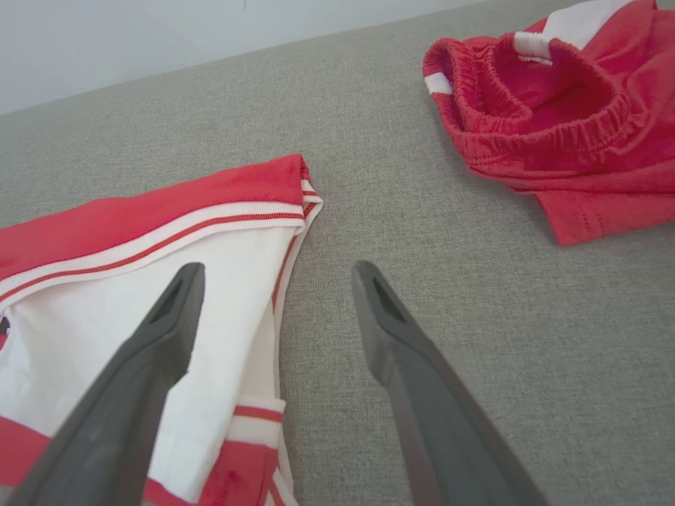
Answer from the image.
Estimate the elastic waistband's real width, not how big it looks in the image. Roughly is fine.
92 mm.

Estimate the distance between the camera and the elastic waistband. Roughly is fine.
188 mm.

